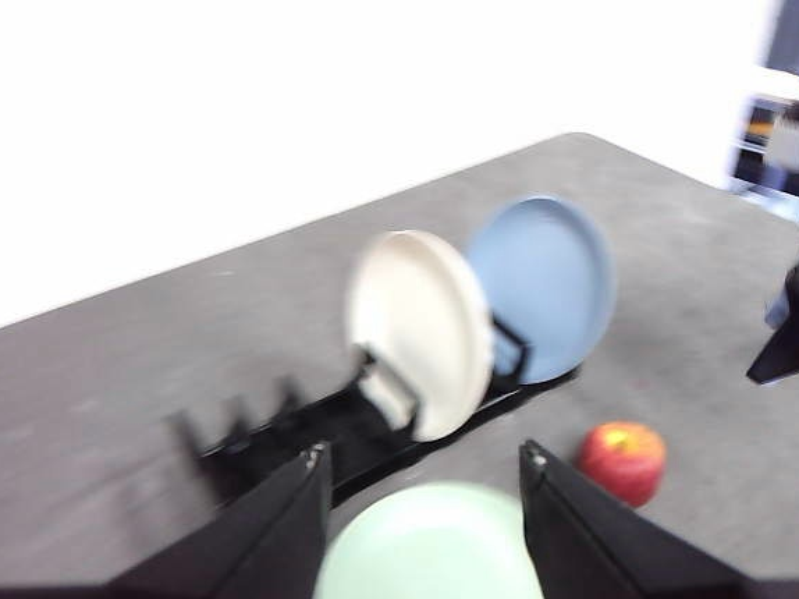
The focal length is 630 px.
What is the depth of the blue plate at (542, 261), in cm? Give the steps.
True size ≈ 18.3 cm
Opposite edges: (516, 204), (583, 358)
Apparent size = √((583 - 516)² + (358 - 204)²) = 168 px
Distance = focal length × true size / apparent size = 630 × 18.3 / 168 = 68.6 cm
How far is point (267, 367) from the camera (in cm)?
71.1
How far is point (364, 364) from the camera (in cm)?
64.4
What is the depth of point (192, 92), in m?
0.762
